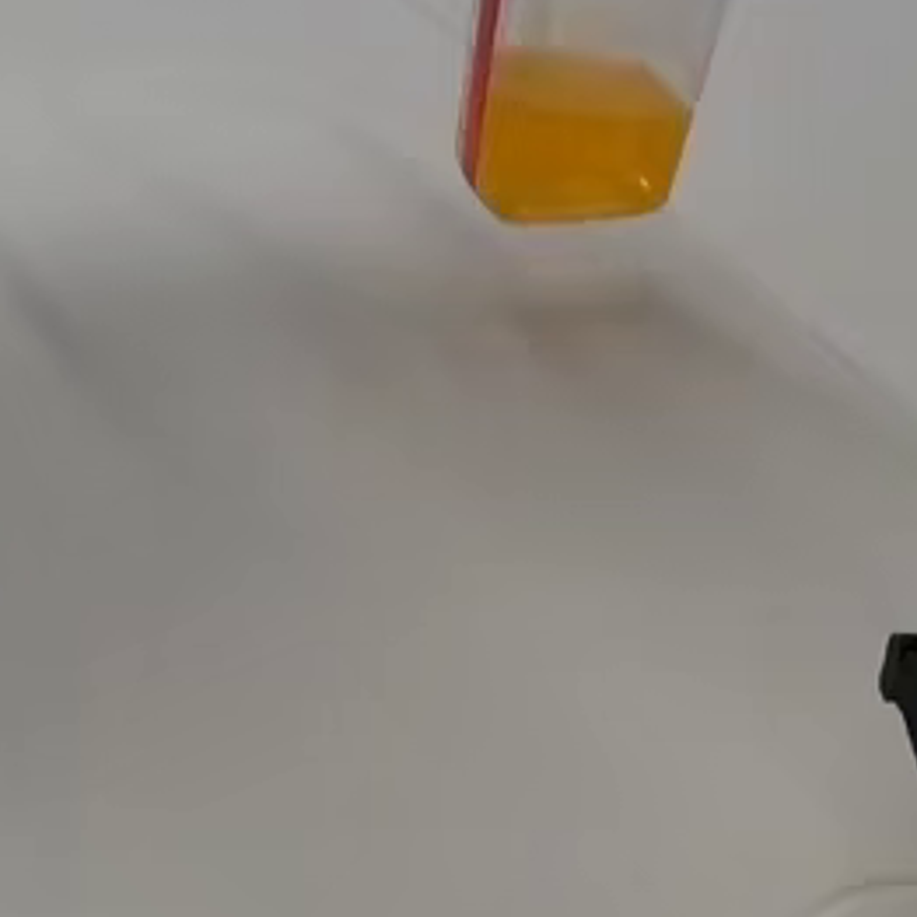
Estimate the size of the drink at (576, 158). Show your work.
Actual size: about 4.5 cm
Edges: (567, 218), (594, 52)
Size in the image = sqrt((594 - 567)^2 + (218 - 52)^2) = 168 px
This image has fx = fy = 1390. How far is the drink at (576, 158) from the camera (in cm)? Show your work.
Depth = focal length * actual size / size in the image = 1390 * 4.5 / 168 = 37.2 cm
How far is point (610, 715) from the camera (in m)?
0.283
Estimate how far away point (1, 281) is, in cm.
39.4
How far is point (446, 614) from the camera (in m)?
0.303
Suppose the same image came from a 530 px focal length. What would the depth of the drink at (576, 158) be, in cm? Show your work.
Depth = focal length * actual size / size in the image = 530 * 4.5 / 168 = 14.2 cm
